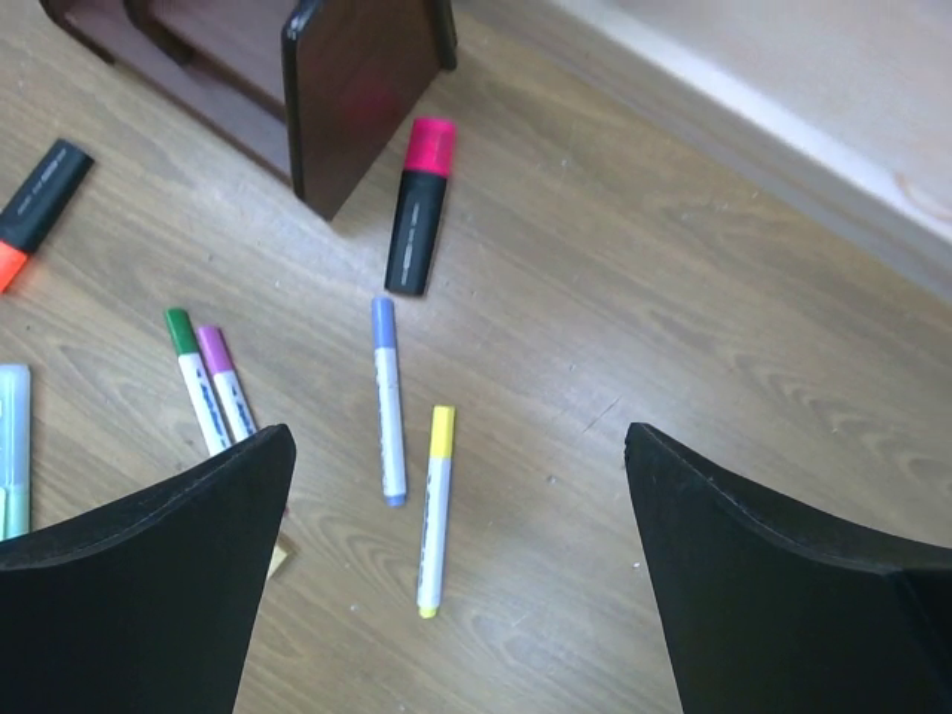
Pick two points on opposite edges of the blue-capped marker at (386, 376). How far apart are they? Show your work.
Physical span ≈ 12.4 cm
Edges: (382, 296), (395, 505)
Span in the image = √((395 - 382)² + (505 - 296)²) = 209 px
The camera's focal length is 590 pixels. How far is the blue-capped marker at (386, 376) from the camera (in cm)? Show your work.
Distance from the camera = focal length × physical span / span in the image = 590 × 12.4 / 209 = 35.0 cm
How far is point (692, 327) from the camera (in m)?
0.349
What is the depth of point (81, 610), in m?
0.072
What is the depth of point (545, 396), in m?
0.350
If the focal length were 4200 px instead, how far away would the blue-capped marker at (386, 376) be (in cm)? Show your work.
Distance from the camera = focal length × physical span / span in the image = 4200 × 12.4 / 209 = 249.2 cm
